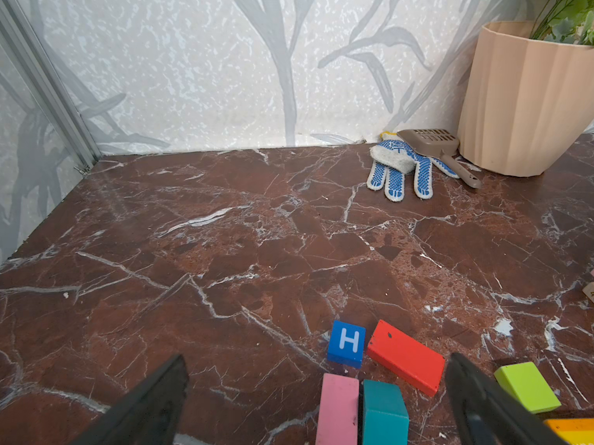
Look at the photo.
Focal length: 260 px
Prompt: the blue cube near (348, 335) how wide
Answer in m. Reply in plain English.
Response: The width of the blue cube near (348, 335) is 0.030 m.

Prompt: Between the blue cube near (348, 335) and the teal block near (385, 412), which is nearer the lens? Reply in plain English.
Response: Depth-wise, of the teal block near (385, 412) and the blue cube near (348, 335), the nearer is the teal block.

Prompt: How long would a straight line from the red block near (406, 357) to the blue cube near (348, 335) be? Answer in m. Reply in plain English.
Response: In the real scene, the red block near (406, 357) and the blue cube near (348, 335) are separated by 0.050 m, point to point.

